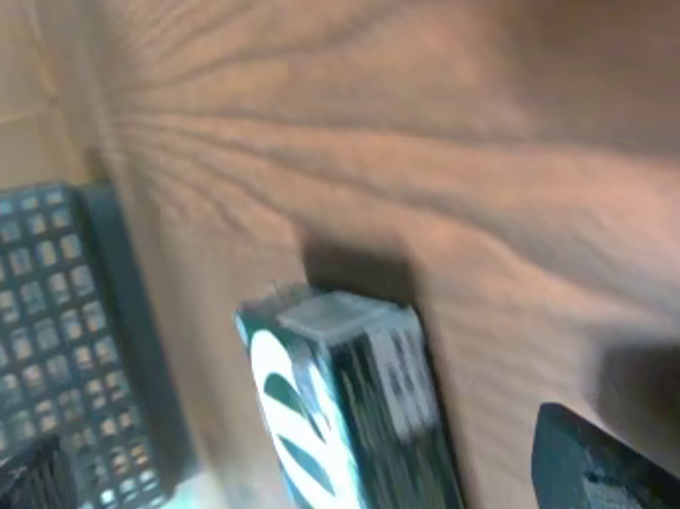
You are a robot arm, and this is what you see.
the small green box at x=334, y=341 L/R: right
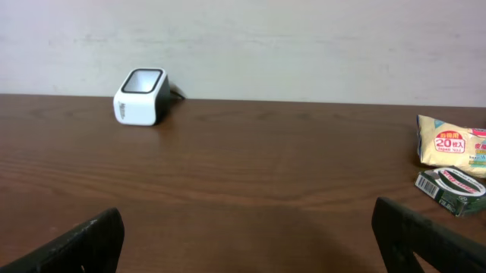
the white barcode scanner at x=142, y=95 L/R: left
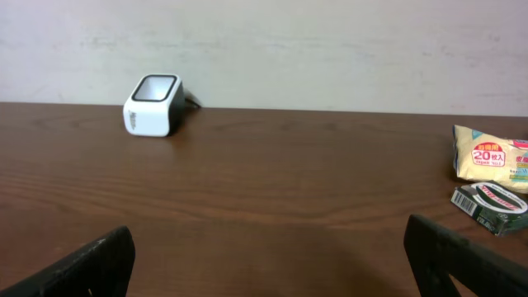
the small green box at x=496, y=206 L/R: right
